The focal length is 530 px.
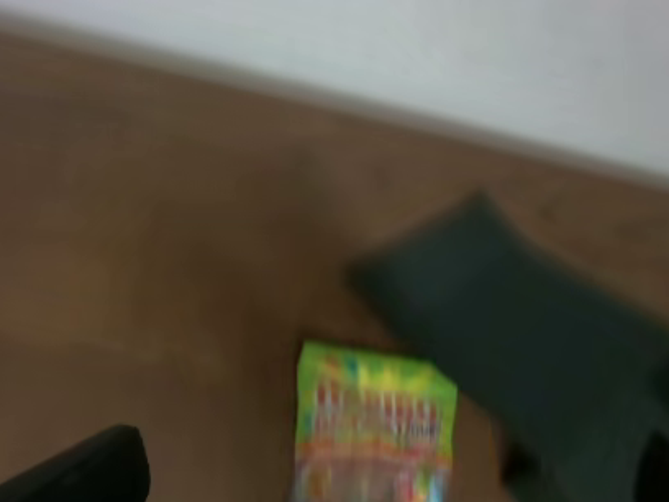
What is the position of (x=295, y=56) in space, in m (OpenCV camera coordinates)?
(-0.041, -0.214, 0.599)

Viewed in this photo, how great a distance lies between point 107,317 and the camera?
1.496 feet

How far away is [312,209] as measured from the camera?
1.785 feet

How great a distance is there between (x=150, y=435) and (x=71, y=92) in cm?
36.1

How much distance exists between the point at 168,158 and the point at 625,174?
546mm

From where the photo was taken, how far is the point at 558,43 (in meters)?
0.535

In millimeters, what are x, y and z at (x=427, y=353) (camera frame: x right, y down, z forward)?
(83, 92, 469)

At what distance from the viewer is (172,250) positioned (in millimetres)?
497

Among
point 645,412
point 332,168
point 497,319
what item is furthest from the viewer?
point 332,168

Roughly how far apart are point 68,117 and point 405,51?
1.139ft

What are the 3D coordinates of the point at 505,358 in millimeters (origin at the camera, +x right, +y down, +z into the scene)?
(149, 93, 448)

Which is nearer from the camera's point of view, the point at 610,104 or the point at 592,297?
the point at 592,297

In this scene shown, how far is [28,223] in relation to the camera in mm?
488

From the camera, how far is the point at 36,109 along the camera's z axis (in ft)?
1.811

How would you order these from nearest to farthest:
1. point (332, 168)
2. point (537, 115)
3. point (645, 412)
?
point (645, 412) → point (332, 168) → point (537, 115)

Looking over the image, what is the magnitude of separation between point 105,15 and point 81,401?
406mm

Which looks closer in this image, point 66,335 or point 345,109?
point 66,335

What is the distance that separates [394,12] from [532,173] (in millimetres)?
245

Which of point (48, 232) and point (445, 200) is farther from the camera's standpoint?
point (445, 200)

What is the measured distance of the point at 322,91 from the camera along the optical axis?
630 mm

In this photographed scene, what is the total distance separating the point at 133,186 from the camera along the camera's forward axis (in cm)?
52.5

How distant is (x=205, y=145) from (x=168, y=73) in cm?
10.9

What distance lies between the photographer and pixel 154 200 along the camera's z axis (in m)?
0.520
